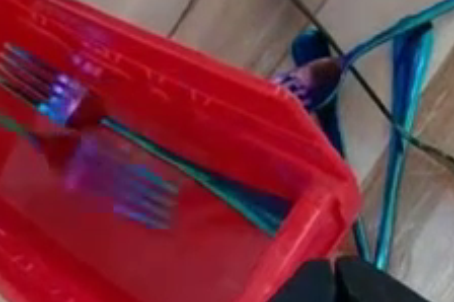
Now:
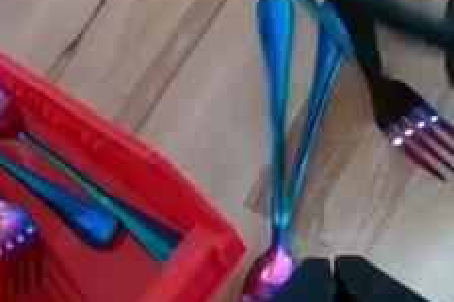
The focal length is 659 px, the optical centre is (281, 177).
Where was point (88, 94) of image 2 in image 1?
hidden
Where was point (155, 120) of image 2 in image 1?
hidden
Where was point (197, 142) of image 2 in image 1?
hidden
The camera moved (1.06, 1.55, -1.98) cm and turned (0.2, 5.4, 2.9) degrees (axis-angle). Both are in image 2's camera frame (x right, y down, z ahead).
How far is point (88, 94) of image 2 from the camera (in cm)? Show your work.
Same point in image 1: hidden, so can't triangulate
Depth by eye ~ 35.1 cm
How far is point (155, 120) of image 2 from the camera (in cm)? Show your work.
Same point in image 1: hidden, so can't triangulate
Depth by eye ~ 33.5 cm
